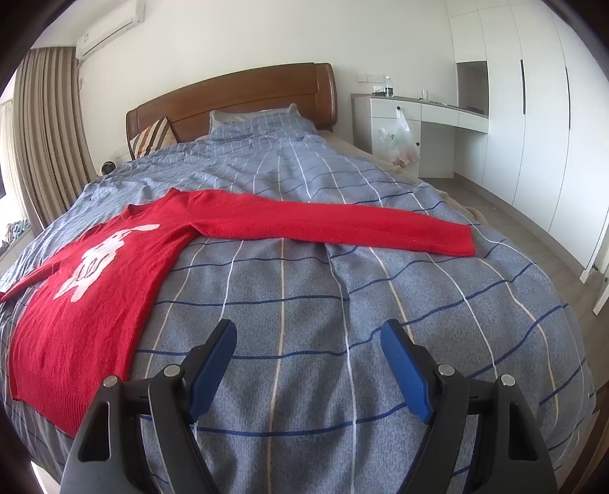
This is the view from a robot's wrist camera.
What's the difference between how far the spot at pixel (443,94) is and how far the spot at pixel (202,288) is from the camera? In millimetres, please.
1320 millimetres
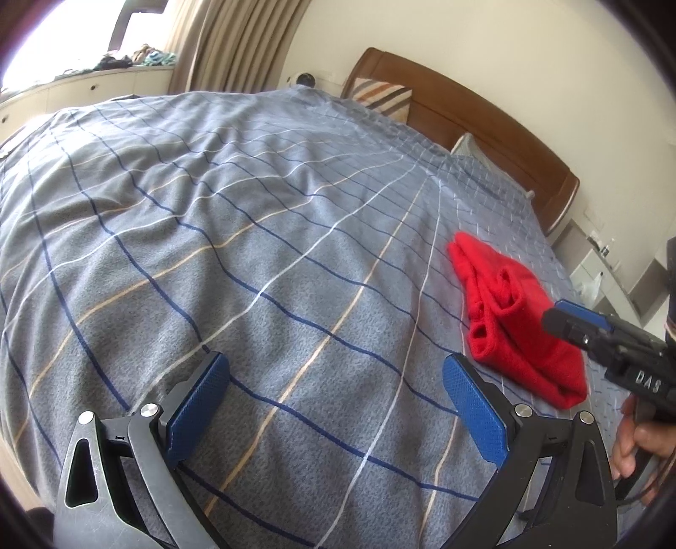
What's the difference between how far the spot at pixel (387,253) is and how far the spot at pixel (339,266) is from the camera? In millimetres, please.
41 millimetres
